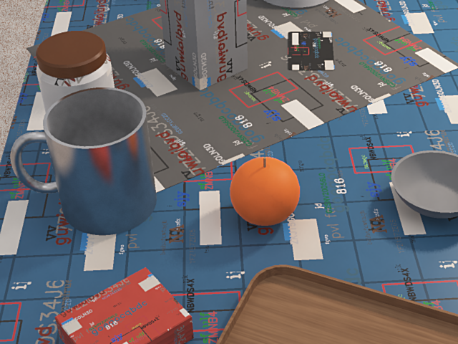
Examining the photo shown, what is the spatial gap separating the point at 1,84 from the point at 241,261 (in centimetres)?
162.5

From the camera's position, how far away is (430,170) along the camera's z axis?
0.765 metres

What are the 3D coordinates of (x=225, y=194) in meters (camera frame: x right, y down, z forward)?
(-0.004, 0.022, 0.765)

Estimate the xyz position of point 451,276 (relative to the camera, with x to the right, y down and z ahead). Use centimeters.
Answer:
(18.9, 8.9, 67.6)

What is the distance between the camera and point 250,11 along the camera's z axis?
1.033 metres

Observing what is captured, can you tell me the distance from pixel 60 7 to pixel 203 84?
28.1 centimetres

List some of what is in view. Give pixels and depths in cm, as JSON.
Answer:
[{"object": "card", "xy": [310, 51], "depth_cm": 95.3}, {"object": "mug", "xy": [96, 173], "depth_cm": 67.9}]

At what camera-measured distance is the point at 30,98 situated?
899mm

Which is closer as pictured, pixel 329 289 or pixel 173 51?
pixel 329 289

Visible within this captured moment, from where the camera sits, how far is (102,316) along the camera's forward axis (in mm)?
619

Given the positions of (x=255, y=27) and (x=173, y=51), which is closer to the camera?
(x=173, y=51)

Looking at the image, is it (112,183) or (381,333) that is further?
(112,183)

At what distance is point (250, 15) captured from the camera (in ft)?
3.362

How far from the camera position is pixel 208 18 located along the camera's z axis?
2.790 ft

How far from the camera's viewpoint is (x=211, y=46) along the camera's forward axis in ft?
2.867

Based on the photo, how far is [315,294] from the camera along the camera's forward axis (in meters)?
0.662

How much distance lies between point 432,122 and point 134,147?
33.7 cm

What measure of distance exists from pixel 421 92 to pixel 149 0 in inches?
15.55
